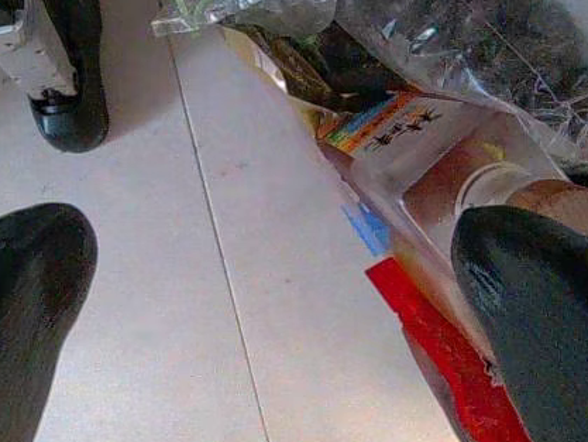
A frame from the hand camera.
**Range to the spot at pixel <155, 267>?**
63 cm

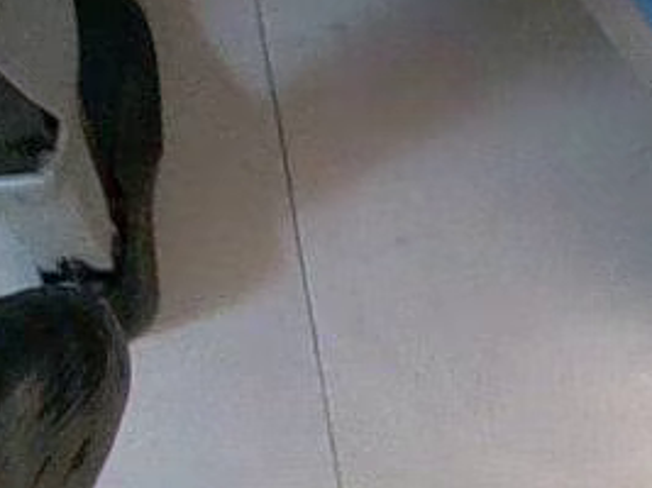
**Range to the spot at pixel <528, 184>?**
63 cm

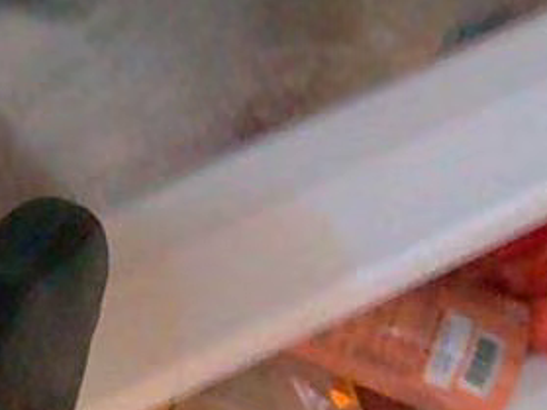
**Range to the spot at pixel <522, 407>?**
34 cm

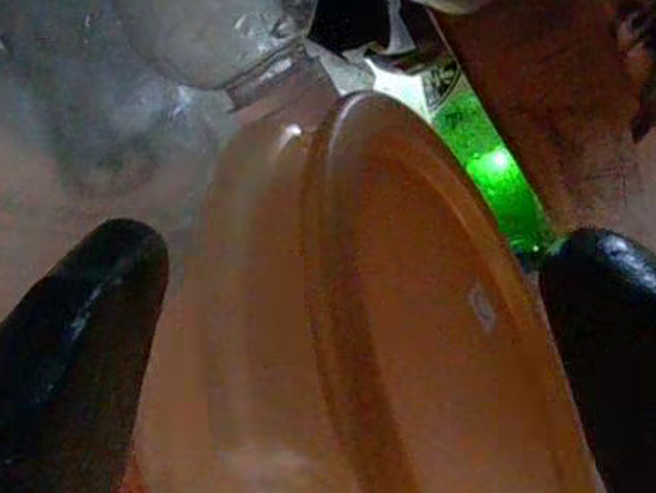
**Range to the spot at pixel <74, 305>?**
7 cm

